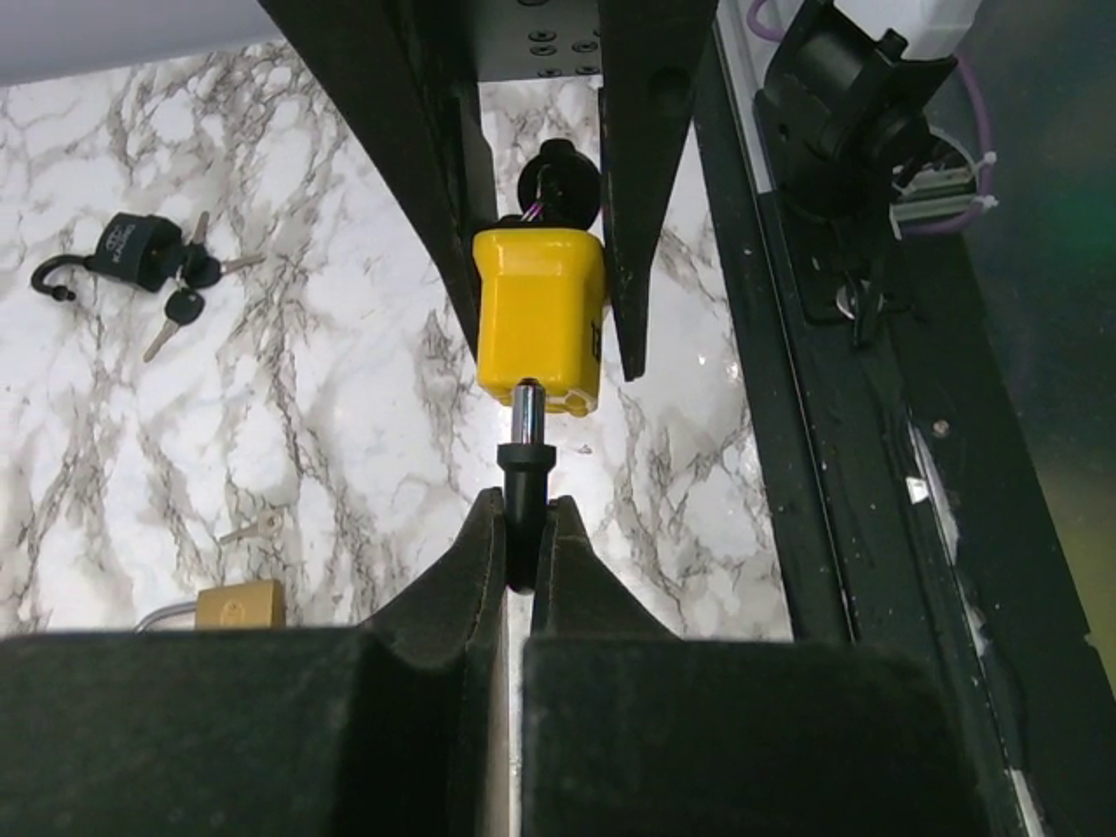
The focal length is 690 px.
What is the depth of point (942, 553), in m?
0.399
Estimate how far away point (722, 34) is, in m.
0.549
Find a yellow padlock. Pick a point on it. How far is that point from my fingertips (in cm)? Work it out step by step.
Where the fingertips would meet: pixel (533, 513), depth ≈ 14.9 cm
Yellow padlock: pixel (541, 274), depth ≈ 14.3 cm
Forward = object depth - fingertip depth = 14.3 - 14.9 = -0.6 cm
Right of the fingertips ≈ 0.2 cm
Down from the fingertips ≈ -5.0 cm
Total distance = √(forward² + right² + down²) = √((-0.6)² + 0.2² + (-5.0)²) = 5.0 cm
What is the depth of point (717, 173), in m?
0.505
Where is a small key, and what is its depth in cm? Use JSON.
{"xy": [183, 306], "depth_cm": 51.0}
